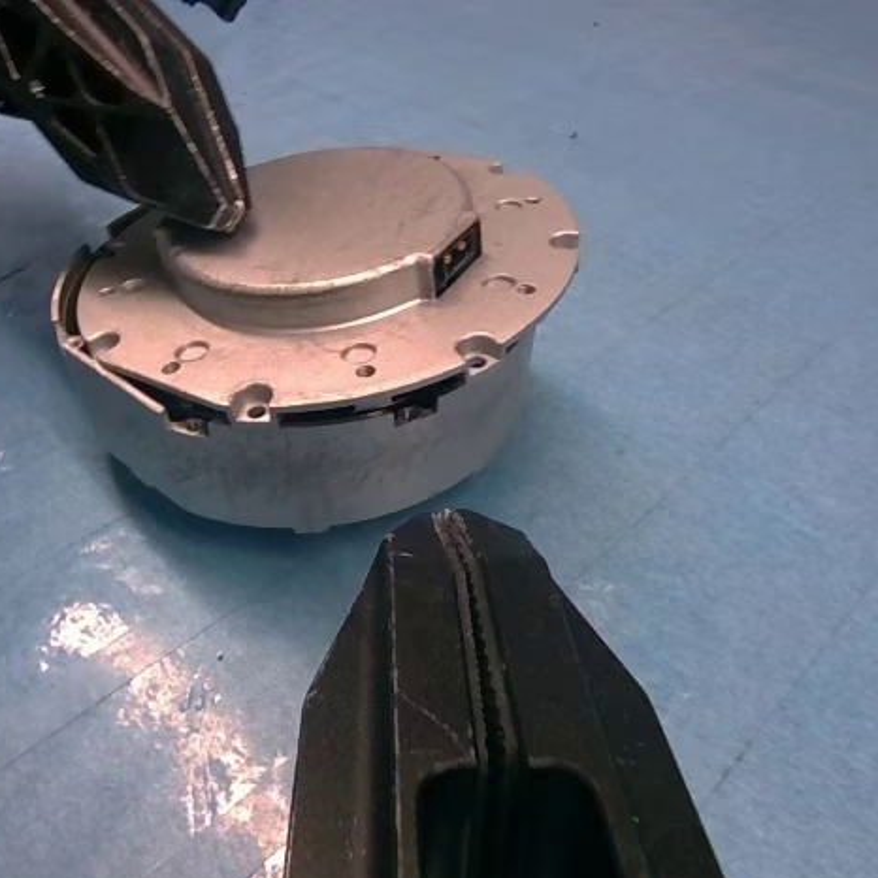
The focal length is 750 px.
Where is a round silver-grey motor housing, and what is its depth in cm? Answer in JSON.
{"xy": [311, 368], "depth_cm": 12.5}
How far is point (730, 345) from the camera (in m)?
0.191
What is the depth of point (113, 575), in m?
0.144
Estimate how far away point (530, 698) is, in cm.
6.4
